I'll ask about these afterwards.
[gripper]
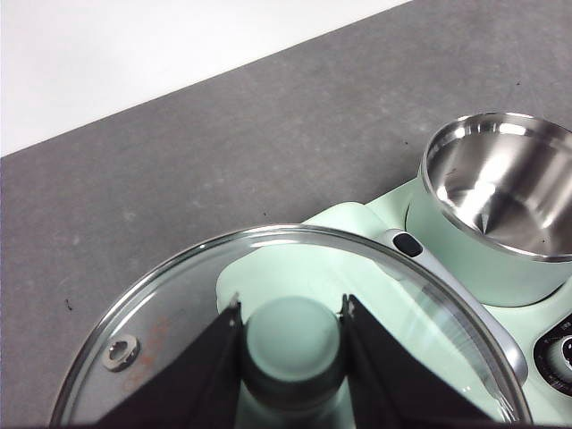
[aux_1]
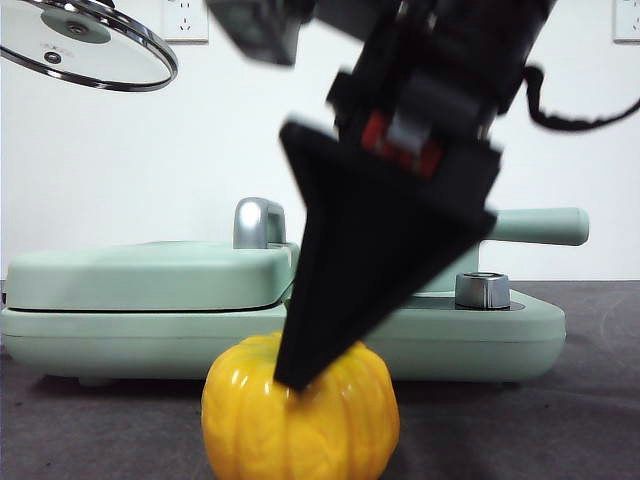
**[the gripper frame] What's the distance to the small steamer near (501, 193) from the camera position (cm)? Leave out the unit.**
41.8

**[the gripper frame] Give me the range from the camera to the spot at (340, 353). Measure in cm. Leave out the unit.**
10.9

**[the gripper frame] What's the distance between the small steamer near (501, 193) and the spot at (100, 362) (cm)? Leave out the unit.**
39.8

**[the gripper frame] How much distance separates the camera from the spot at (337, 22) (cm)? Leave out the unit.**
72.6

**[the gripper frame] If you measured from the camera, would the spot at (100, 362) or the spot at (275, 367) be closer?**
spot at (275, 367)

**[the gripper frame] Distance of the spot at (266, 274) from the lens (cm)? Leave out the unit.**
18.6

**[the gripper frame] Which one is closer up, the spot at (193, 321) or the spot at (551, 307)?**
spot at (193, 321)

